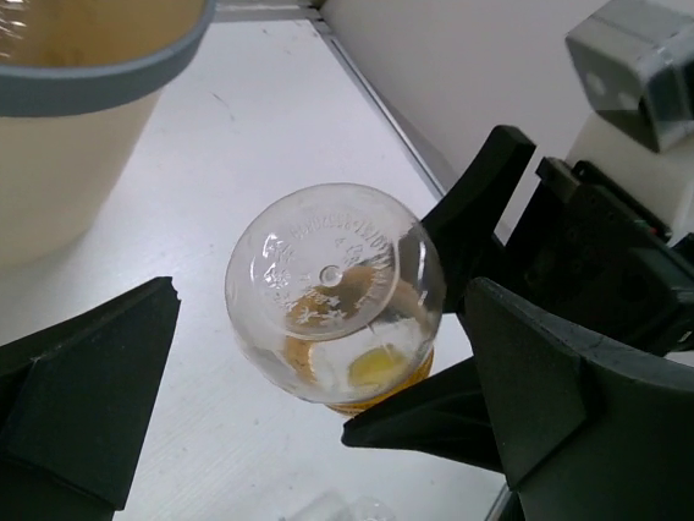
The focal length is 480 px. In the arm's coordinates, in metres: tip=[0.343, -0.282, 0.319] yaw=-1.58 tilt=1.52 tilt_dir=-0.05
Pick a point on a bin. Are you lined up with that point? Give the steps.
Bin: pixel (77, 83)
Going straight down, the gripper lands at: (309, 294)
Offset right in the picture ≈ -0.090 m
Offset up in the picture ≈ 0.099 m
Picture right, in the arm's axes = (cos(yaw), sin(yaw)) = (cos(-1.58), sin(-1.58)) = (-0.009, -1.000)
Picture up, in the arm's axes = (-sin(yaw), cos(yaw)) = (1.000, -0.009)
Move = offset right · picture right + offset up · picture up = -0.090 · (-0.009, -1.000) + 0.099 · (1.000, -0.009) = (0.100, 0.089) m
New position = tip + move = (0.343, -0.282) + (0.100, 0.089) = (0.443, -0.193) m
Length of the move = √(0.100² + 0.089²) = 0.134 m
Lined up (within 0.02 m)? 0.134 ≥ 0.02, so no
